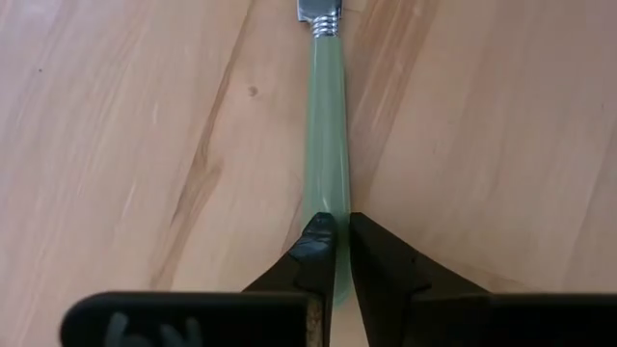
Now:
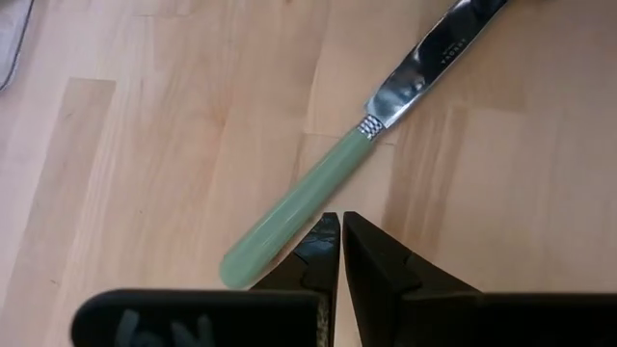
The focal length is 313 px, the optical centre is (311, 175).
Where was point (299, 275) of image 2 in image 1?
on the gripper
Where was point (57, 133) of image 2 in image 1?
out of view
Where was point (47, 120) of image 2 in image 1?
out of view
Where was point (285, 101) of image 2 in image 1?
out of view
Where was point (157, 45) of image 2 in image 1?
out of view
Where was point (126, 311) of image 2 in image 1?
on the gripper
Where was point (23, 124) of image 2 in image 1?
out of view
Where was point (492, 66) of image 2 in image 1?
out of view
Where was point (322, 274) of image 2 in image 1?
on the gripper
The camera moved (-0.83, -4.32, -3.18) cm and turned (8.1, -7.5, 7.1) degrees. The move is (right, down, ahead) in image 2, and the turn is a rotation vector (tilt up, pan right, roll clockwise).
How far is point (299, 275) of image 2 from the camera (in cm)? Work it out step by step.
Same point in image 1: it moves with the camera, so can't triangulate
Depth: about 6.3 cm
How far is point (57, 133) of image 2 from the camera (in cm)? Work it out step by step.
Same point in image 1: out of view, so can't triangulate
Depth: about 22.3 cm
